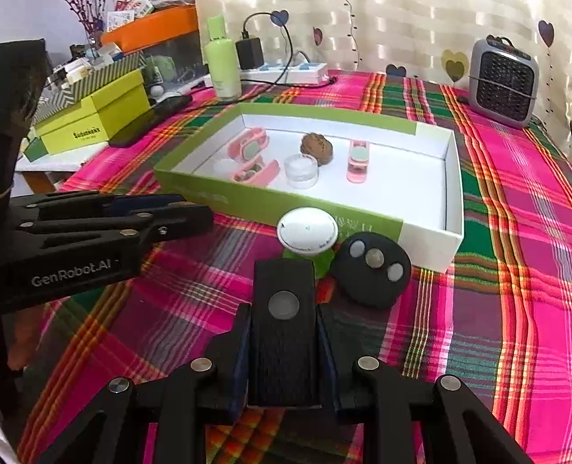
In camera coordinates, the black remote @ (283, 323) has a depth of 10.5 cm.
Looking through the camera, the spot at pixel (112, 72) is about 39.3 cm away.
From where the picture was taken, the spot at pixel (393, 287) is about 14.0 cm away.
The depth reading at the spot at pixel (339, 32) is 47.3 cm.
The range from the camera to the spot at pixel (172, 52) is 51.5 cm.
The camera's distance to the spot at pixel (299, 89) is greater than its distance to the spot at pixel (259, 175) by 20.1 cm.
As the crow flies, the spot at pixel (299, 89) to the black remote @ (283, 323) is 42.0 cm.
